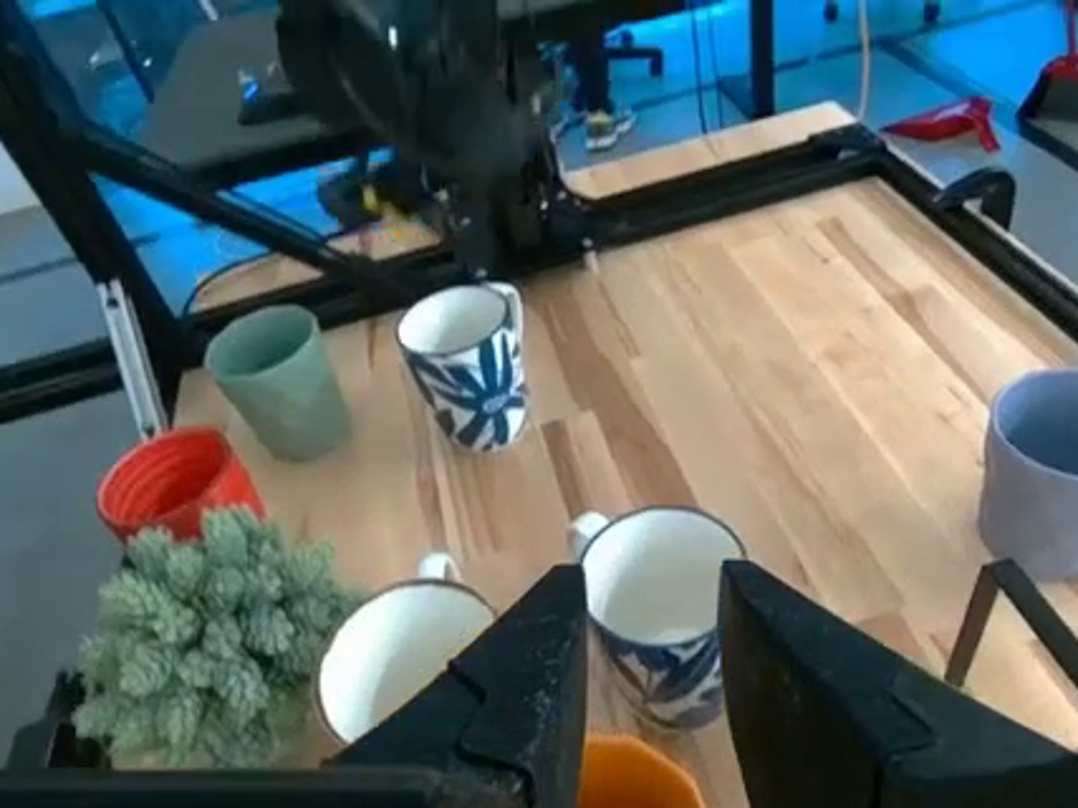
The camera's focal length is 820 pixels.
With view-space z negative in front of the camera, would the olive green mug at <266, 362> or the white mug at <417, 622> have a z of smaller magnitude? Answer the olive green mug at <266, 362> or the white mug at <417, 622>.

the white mug

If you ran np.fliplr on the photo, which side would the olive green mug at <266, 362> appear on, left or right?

right

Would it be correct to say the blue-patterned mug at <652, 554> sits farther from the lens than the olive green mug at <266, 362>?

no

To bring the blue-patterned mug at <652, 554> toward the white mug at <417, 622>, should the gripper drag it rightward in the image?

no

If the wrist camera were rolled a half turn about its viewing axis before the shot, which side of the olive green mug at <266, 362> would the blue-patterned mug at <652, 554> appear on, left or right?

left

